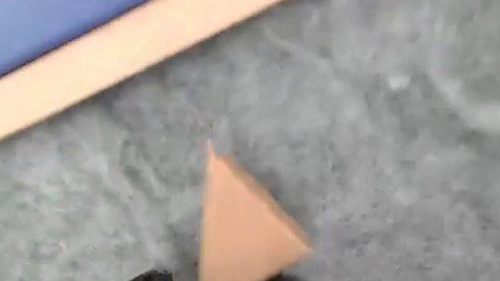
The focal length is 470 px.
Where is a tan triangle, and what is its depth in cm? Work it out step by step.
Position in the image: (243, 228)
Edge pixels: (202, 229), (307, 236)
Size in pixels = sqrt((307 - 202)**2 + (236 - 229)**2) = 105 px
Physical size ~ 2.7 cm
Distance = focal length * physical size / size in pixels = 470 * 2.7 / 105 = 12.1 cm
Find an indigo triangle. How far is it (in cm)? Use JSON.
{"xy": [7, 2], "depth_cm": 9.0}
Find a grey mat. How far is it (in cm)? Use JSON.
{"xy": [408, 112], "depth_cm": 11.2}
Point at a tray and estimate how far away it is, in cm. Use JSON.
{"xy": [124, 59], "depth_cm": 9.6}
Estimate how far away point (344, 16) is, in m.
0.10
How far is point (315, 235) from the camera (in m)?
0.12
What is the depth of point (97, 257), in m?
0.12
